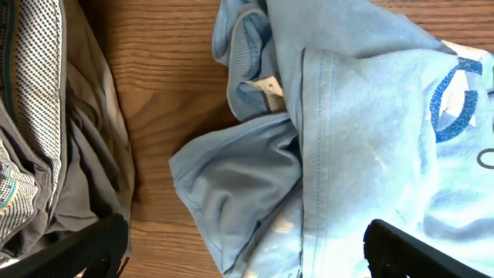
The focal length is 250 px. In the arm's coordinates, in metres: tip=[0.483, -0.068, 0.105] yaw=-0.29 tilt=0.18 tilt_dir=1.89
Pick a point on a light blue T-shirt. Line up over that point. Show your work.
Light blue T-shirt: pixel (374, 150)
Where the gripper would land: (260, 145)
Gap right in the picture ~ 0.076 m
Gap up in the picture ~ 0.005 m
Picture right, in the arm's axes = (cos(yaw), sin(yaw)) = (cos(-0.29), sin(-0.29)) = (0.958, -0.286)
Picture up, in the arm's axes = (-sin(yaw), cos(yaw)) = (0.286, 0.958)
Move = gap right * picture right + gap up * picture up = 0.076 * (0.958, -0.286) + 0.005 * (0.286, 0.958) = (0.074, -0.017) m
Target = tip + move = (0.483, -0.068) + (0.074, -0.017) = (0.557, -0.085) m
Distance to move = sqrt(0.074**2 + (-0.017)**2) = 0.076 m
Lined up to begin with (within 0.02 m)? 0.076 >= 0.02, so no
